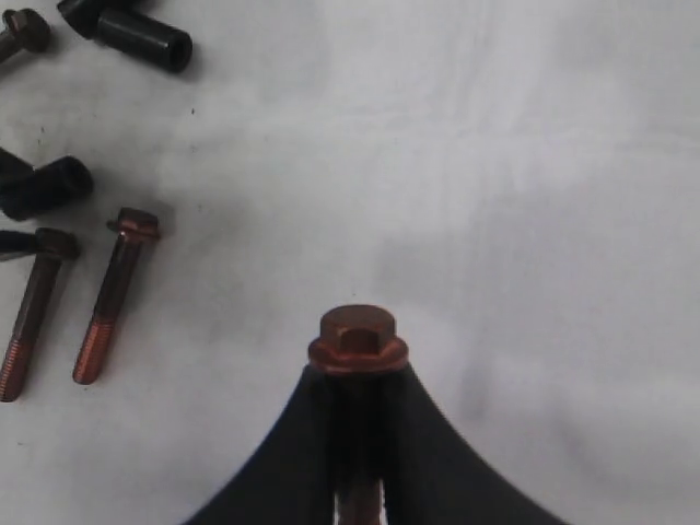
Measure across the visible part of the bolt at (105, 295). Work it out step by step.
Actual span ≈ 6.9 cm
Opposite edges: (73, 371), (141, 211)
Span in the image = √((141 - 73)² + (371 - 211)²) = 174 px
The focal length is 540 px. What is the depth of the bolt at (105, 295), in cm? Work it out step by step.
Depth = focal length · actual span / span in the image = 540 · 6.9 / 174 = 21.4 cm
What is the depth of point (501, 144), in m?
0.189
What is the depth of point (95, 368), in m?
0.215
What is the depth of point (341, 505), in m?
0.106
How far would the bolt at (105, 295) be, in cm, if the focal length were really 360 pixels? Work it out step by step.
Depth = focal length · actual span / span in the image = 360 · 6.9 / 174 = 14.3 cm
